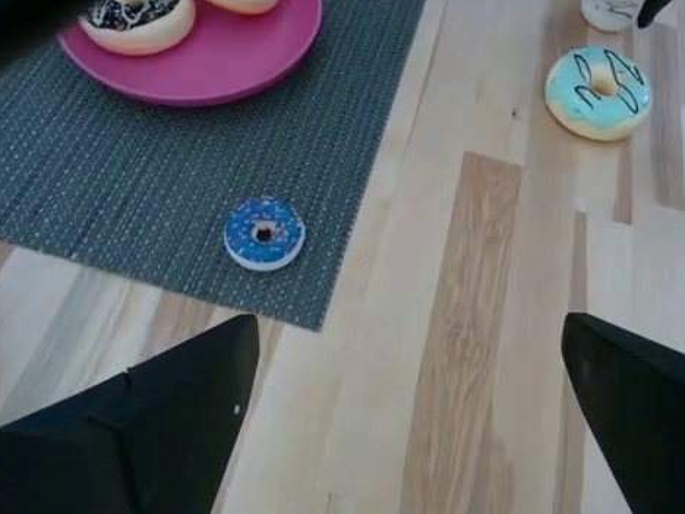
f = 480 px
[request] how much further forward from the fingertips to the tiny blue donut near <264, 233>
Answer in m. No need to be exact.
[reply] About 0.20 m.
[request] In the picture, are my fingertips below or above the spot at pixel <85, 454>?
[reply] Above.
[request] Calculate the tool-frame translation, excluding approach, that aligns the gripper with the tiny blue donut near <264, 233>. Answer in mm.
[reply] Left by 80 mm, down by 36 mm.
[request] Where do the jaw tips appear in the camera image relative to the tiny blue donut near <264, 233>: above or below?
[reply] Below.
